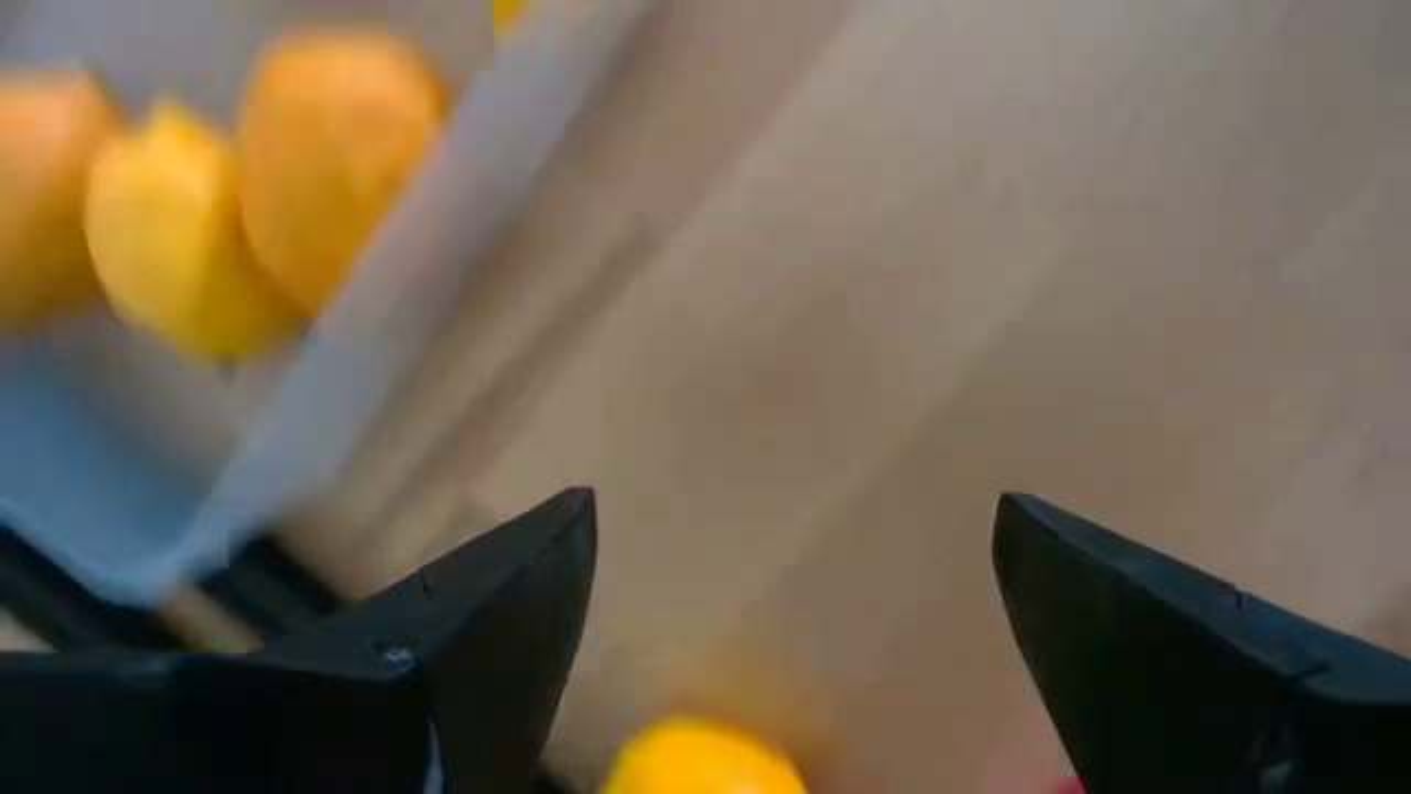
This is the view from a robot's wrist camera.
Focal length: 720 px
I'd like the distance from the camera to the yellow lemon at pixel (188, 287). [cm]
19.1cm
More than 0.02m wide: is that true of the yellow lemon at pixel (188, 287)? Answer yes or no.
yes
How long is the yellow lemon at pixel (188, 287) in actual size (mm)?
63mm
